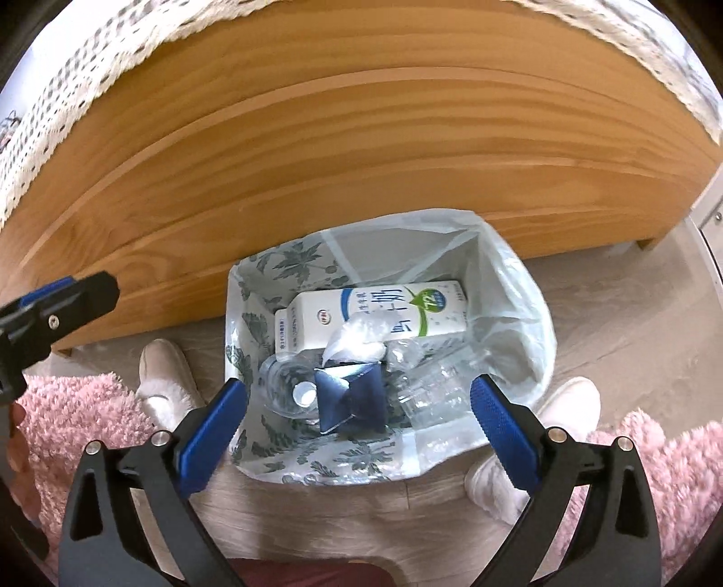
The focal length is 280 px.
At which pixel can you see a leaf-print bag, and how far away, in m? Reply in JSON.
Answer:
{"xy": [253, 289], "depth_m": 0.276}

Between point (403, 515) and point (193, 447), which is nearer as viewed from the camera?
point (193, 447)

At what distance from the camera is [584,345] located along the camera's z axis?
0.357m

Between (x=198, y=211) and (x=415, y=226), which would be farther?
(x=415, y=226)

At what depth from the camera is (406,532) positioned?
290 millimetres

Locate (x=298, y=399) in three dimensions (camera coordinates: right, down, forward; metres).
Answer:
(-0.072, 0.119, 0.311)

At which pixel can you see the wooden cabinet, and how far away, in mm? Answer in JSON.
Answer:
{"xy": [362, 149], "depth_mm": 174}

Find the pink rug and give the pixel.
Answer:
[669, 465]

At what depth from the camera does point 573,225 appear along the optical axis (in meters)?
0.287

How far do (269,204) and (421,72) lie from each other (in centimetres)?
15.1

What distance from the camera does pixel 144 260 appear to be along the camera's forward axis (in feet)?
0.752

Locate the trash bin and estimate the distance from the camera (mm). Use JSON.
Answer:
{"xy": [389, 361], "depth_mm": 263}

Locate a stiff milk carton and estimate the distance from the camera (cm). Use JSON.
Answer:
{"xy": [316, 318], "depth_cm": 29.9}

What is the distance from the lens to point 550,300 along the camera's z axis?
1.288ft

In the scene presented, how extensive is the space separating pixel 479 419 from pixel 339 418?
0.528 feet

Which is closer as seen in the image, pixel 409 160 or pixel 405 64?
pixel 405 64

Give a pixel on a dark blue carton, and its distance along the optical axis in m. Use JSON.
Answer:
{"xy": [350, 398], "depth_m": 0.238}

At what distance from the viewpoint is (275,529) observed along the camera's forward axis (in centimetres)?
30.3

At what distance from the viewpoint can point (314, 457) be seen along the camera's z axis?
0.689 feet

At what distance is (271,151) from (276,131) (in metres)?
0.017

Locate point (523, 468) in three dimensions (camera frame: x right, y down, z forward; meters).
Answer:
(0.048, 0.050, 0.060)

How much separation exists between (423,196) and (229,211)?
16.4 centimetres

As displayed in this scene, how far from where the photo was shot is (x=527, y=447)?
61 millimetres
